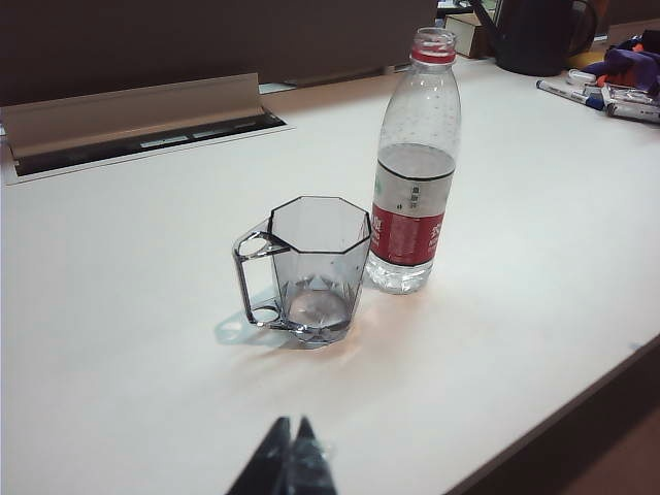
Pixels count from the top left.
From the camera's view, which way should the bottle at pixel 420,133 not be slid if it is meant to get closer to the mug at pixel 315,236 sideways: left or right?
Right
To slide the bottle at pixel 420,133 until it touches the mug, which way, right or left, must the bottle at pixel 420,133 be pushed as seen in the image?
Left
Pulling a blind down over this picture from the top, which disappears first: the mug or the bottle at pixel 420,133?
The bottle
